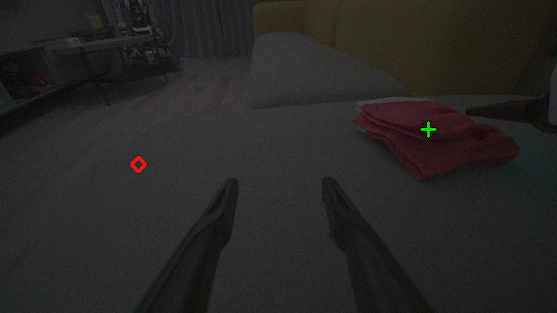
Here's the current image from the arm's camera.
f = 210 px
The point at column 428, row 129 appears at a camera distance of 25 centimeters.
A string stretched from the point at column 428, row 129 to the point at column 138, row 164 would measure 42 centimeters.
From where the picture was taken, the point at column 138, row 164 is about 35 centimeters away.
